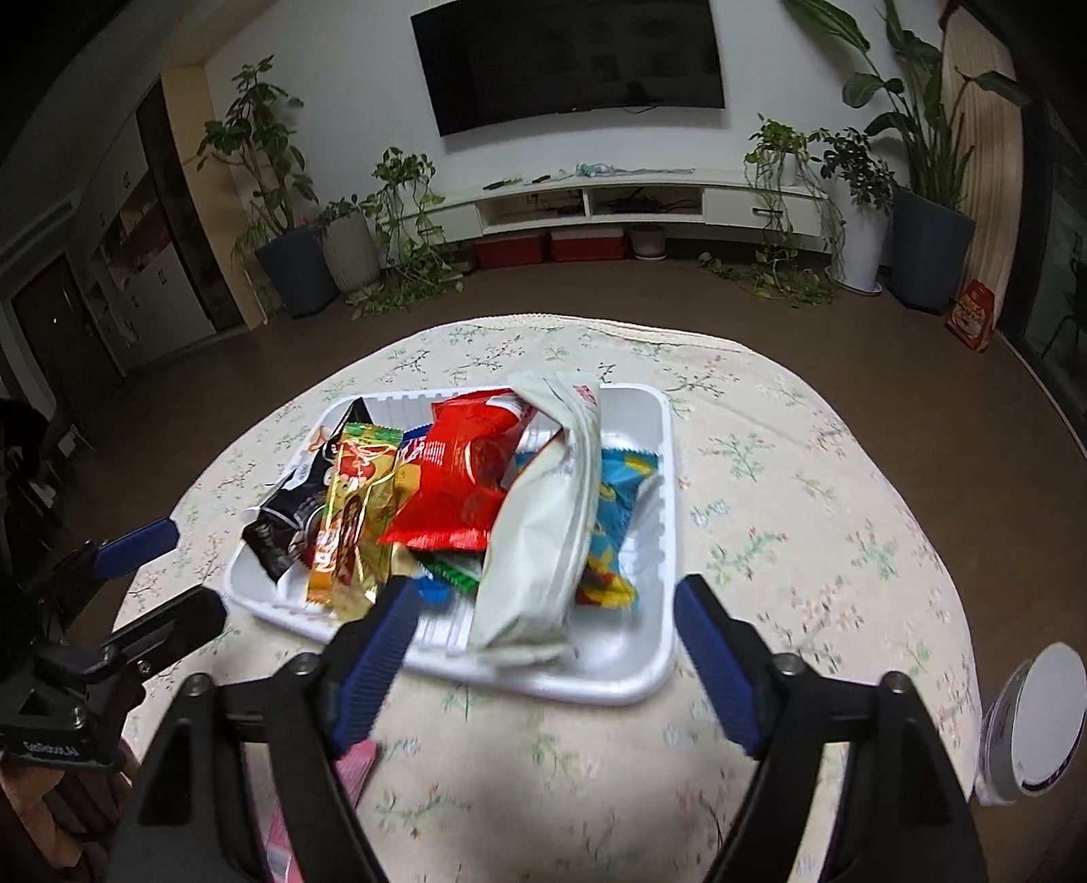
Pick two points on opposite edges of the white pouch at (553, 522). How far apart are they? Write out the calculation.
Real size: about 3.9 cm
Opposite edges: (499, 513), (593, 529)
Apparent size = sqrt((593 - 499)^2 + (529 - 513)^2) = 95 px
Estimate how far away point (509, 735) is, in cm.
16.4
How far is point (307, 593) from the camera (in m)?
0.231
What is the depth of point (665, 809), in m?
0.129
